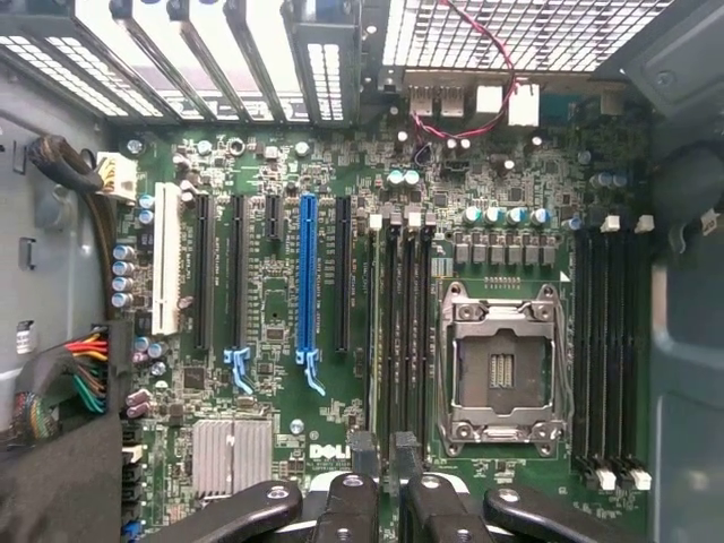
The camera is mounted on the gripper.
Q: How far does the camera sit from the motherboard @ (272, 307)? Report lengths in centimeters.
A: Approximately 27 centimeters.
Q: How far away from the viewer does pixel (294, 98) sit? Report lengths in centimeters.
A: Estimated at 23 centimeters.
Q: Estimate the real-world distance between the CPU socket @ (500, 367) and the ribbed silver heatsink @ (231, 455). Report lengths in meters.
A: It's about 0.17 meters.
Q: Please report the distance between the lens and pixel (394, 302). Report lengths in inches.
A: Estimated at 10 inches.
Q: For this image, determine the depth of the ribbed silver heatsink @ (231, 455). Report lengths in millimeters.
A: About 257 millimeters from the camera.
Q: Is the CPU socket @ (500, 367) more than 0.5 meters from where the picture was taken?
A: no
